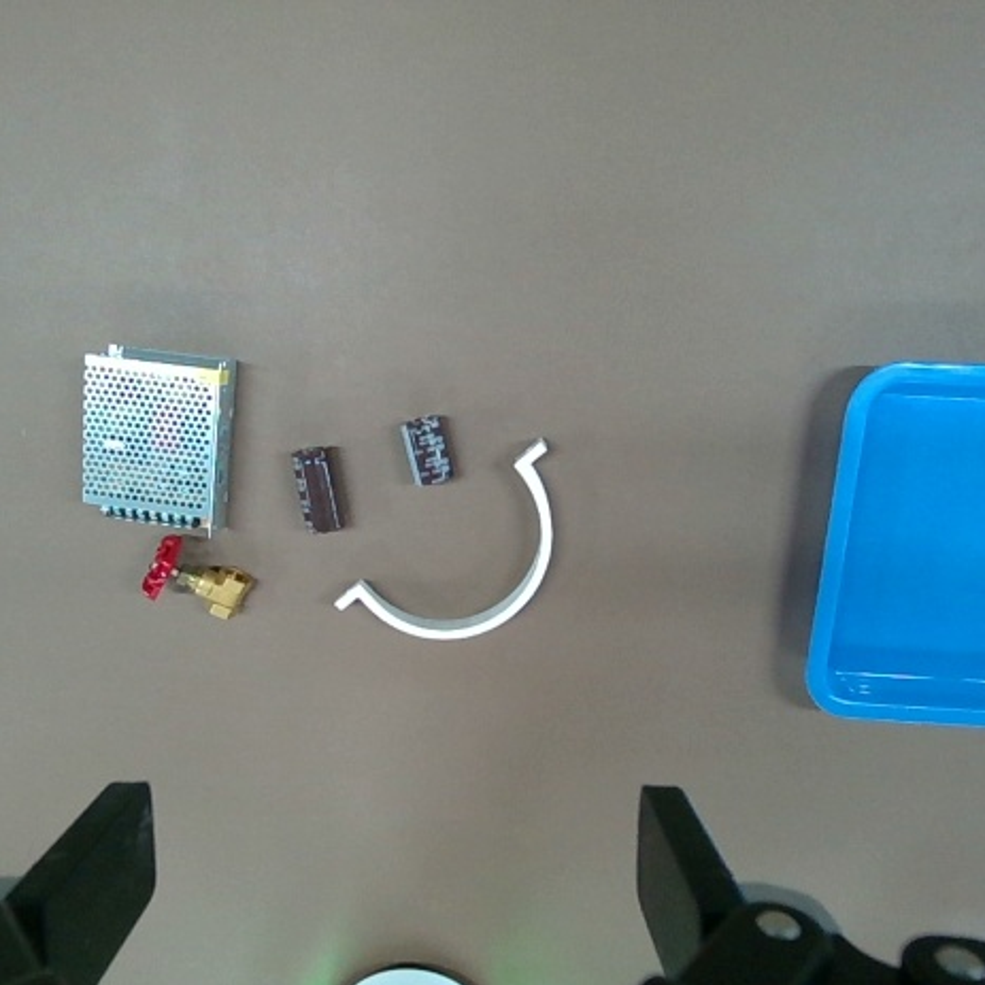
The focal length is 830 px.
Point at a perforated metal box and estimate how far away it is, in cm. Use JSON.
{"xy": [154, 405], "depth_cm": 58.7}
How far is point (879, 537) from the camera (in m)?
0.614
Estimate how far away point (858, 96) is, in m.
0.550
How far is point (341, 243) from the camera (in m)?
0.590
